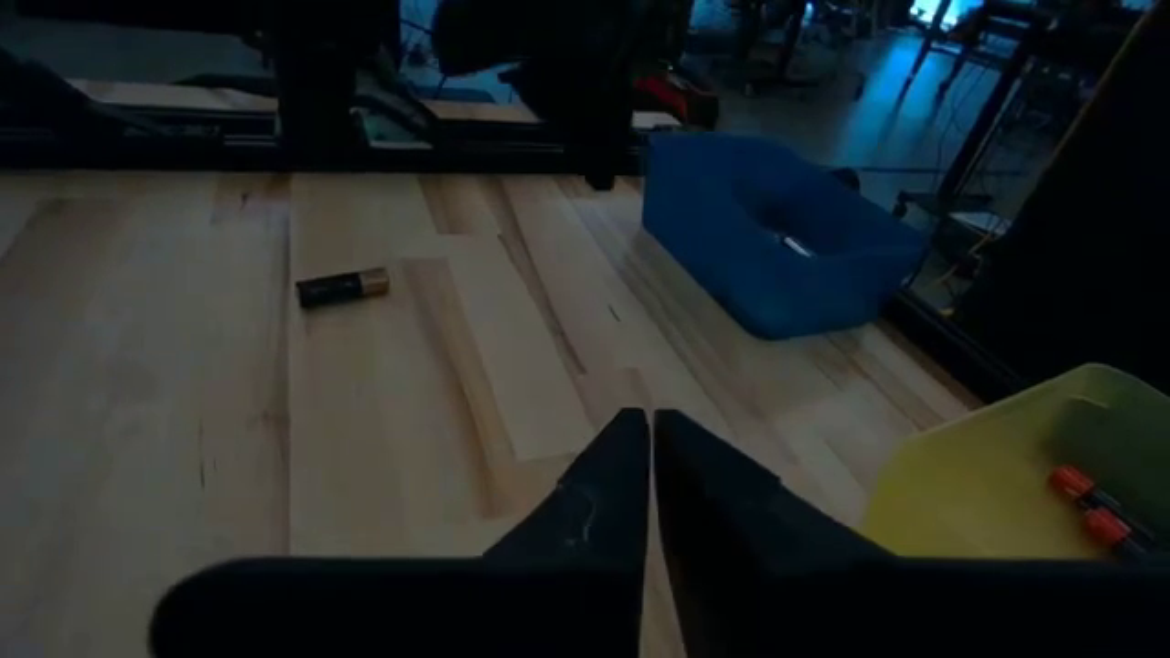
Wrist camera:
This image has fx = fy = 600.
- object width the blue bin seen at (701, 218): 19 centimetres
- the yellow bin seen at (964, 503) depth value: 29 centimetres
